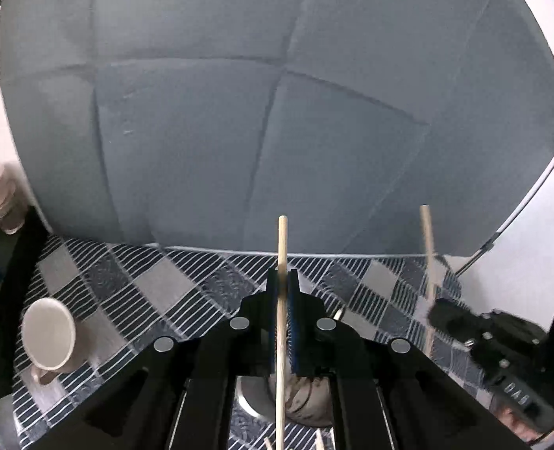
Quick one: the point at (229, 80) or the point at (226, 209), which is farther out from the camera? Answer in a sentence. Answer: The point at (226, 209) sits farther back.
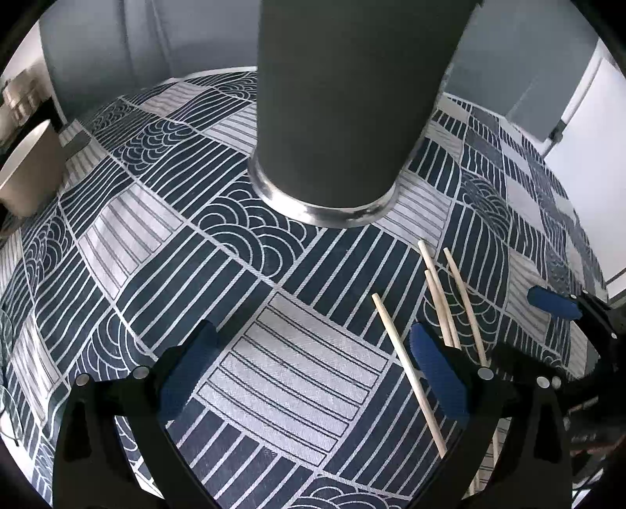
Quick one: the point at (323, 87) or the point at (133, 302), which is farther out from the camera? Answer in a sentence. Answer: The point at (133, 302) sits farther back.
